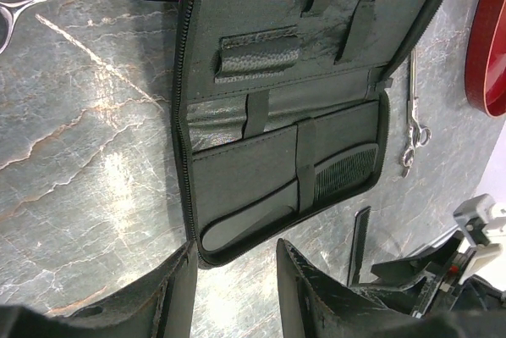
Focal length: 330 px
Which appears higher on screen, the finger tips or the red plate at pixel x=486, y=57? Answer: the red plate at pixel x=486, y=57
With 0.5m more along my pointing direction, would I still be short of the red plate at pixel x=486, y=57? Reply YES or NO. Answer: NO
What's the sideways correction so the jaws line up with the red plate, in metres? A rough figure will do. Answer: 0.29m right
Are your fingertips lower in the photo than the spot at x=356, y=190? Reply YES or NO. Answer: YES
